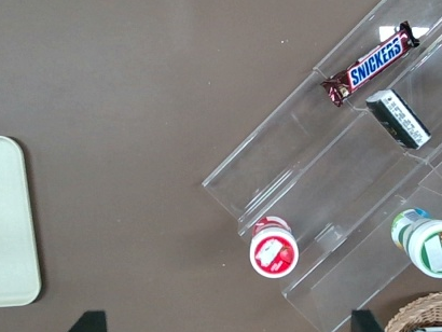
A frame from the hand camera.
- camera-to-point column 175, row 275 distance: 64.6 cm
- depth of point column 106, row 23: 62.2 cm
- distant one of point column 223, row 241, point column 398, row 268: point column 223, row 241
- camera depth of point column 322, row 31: 59.2 cm
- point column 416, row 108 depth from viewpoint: 58.3 cm
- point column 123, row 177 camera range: 64.2 cm
